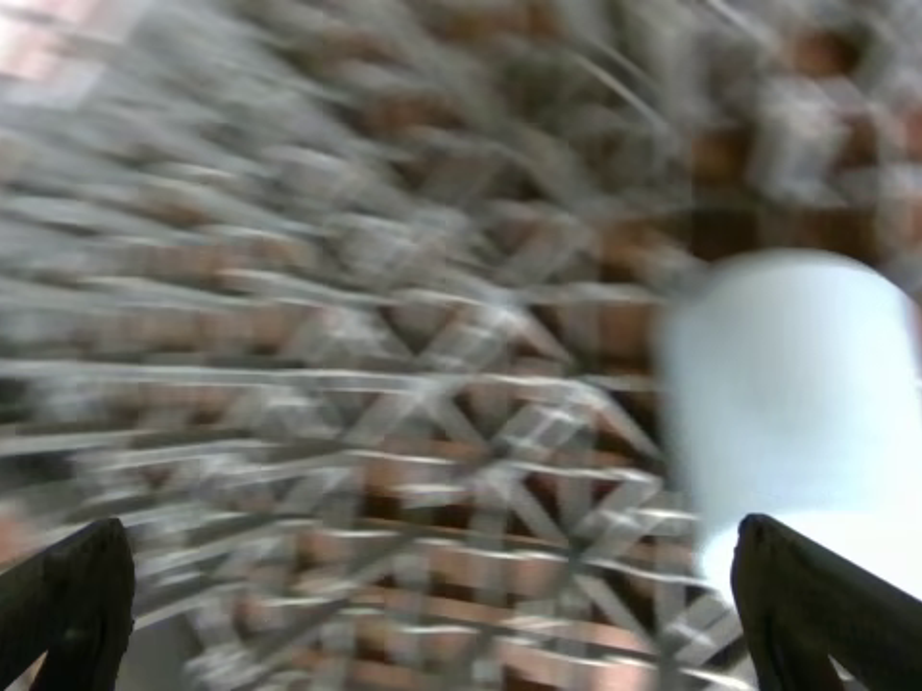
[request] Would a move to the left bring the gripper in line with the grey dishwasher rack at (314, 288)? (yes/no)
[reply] yes
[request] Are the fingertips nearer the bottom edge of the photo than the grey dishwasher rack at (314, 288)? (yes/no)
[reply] Yes.
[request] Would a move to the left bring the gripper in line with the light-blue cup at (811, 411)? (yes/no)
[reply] no
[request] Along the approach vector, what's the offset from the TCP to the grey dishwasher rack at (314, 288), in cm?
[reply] About 23.5 cm along the axis.
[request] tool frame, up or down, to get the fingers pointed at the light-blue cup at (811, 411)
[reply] Move down.
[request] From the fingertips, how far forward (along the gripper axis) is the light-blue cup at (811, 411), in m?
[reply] 0.082 m ahead.
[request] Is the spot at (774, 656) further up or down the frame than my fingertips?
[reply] In the frame, the spot at (774, 656) appears further down.
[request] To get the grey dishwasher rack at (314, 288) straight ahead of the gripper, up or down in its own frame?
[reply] Move the gripper down.
